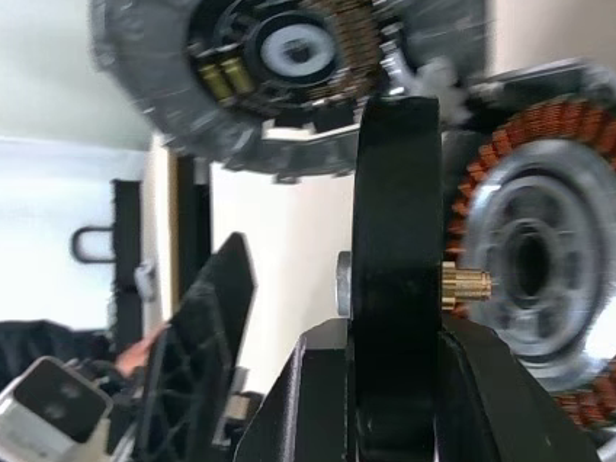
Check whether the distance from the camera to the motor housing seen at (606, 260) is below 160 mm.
yes
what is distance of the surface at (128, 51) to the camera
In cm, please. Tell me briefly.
Along the camera's viewing axis, the surface at (128, 51) is 13.0 cm out.
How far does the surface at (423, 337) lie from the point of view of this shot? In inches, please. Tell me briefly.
The surface at (423, 337) is at a depth of 3.4 in.
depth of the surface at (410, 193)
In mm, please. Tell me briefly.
Looking through the camera, the surface at (410, 193) is about 90 mm away.
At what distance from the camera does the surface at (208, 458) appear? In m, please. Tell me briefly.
The surface at (208, 458) sits 0.203 m from the camera.
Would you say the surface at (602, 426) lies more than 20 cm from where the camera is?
no
